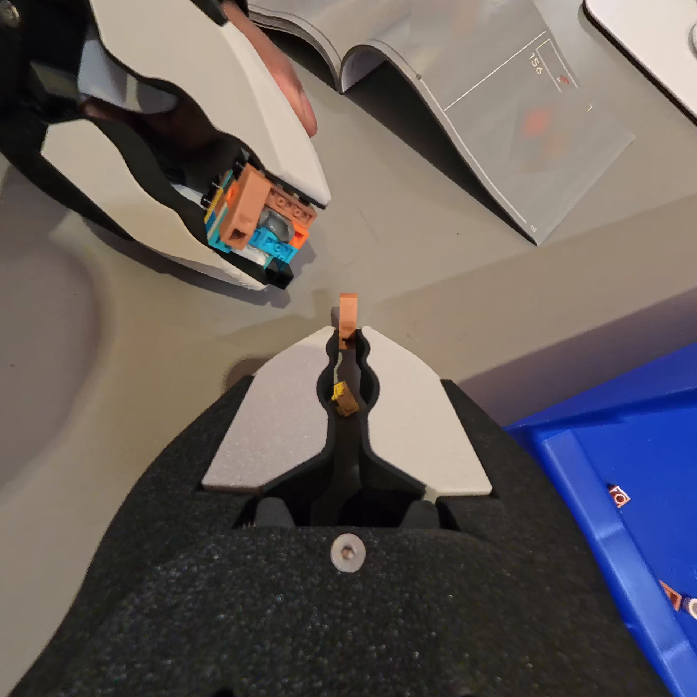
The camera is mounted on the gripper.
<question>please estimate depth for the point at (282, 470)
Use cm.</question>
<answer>It's 6.7cm away.</answer>
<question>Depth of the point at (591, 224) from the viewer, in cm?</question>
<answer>Around 18.9cm.</answer>
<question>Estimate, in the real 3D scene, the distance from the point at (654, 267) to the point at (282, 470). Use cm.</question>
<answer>Roughly 25.0cm.</answer>
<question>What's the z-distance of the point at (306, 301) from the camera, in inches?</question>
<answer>I'd estimate 6.4in.</answer>
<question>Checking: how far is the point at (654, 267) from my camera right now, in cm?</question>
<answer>It's about 18.3cm away.</answer>
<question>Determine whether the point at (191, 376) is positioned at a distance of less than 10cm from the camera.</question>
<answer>nope</answer>
